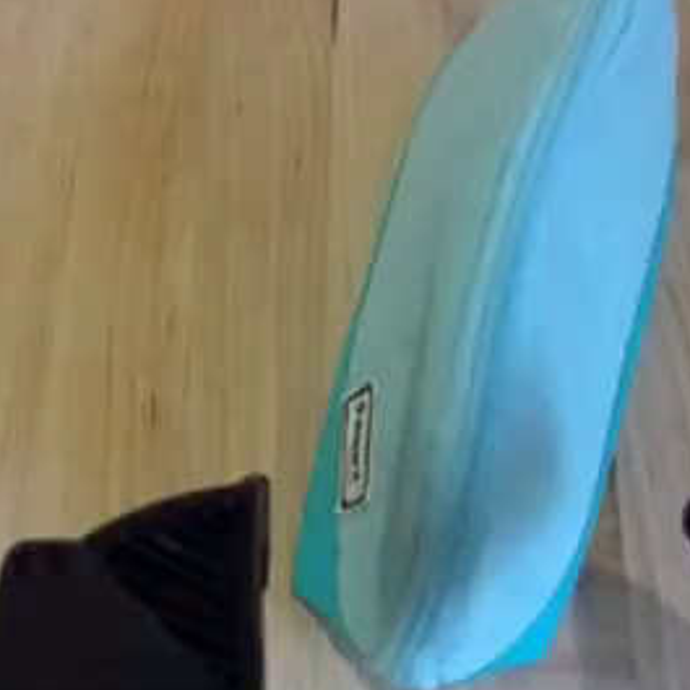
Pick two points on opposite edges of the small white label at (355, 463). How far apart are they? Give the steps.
Physical span ≈ 3.2 cm
Endpoints: (354, 509), (358, 389)
Apparent span = √((358 - 354)² + (509 - 389)²) = 120 px
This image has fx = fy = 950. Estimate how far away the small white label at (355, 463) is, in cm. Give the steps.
Distance = focal length × physical span / apparent span = 950 × 3.2 / 120 = 25.3 cm
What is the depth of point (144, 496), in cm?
29.6
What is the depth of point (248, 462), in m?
0.30
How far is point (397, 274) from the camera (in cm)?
24.9
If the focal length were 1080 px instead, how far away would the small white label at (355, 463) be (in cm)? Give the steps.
Distance = focal length × physical span / apparent span = 1080 × 3.2 / 120 = 28.8 cm
